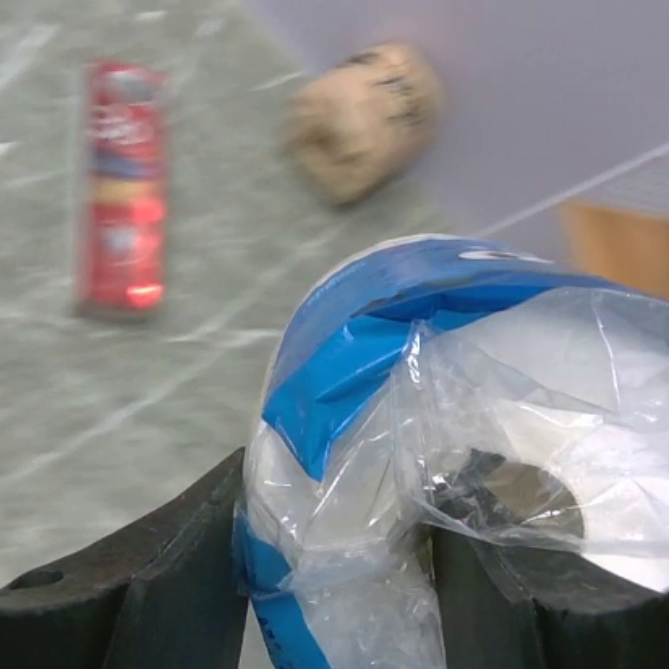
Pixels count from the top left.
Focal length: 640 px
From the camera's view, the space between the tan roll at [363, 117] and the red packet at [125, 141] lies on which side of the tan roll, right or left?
Left
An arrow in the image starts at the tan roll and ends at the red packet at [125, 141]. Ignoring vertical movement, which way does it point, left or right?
Left
